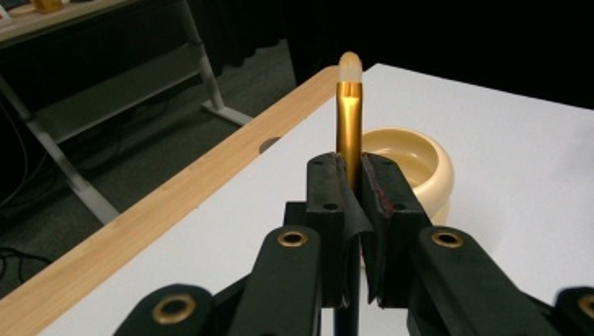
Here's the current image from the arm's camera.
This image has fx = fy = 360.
### How big is the depth gap between the spot at (226, 49) and the spot at (149, 222) (feet)? Return JSON.
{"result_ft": 5.9}

### How big is the depth gap between the spot at (72, 217) and the spot at (405, 62) (feet)? Return JSON.
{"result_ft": 1.1}

### How big is the depth gap between the spot at (12, 131) and the spot at (66, 10) (feet)? Return JSON.
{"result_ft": 1.6}

### Say the depth of the spot at (25, 237). (Unit: feet) Return JSON.
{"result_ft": 4.7}

### Estimate how far the spot at (405, 62) lies from the spot at (72, 217) in the physical scene. (Unit: feet) Return JSON.
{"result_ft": 4.7}

### How much is the distance from the spot at (149, 222) to the spot at (226, 49) (feet)? Return JSON.
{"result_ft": 6.5}

